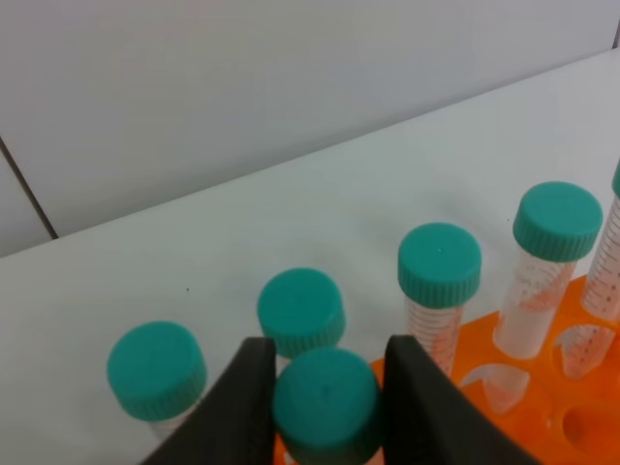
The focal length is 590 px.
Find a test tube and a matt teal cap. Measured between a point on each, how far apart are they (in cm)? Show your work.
Test tube: pixel (440, 259), depth ≈ 12.5 cm
Matt teal cap: pixel (327, 417), depth ≈ 10.3 cm
Offset across the image ≈ 3.6 cm
Depth offset = 12.5 − 10.3 = 2.2 cm
Total distance = √(offset across the image² + depth offset²) = √(3.6² + 2.2²) = 4.2 cm
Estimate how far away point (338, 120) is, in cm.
40.5
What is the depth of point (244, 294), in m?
0.307
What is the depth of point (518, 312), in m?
0.162
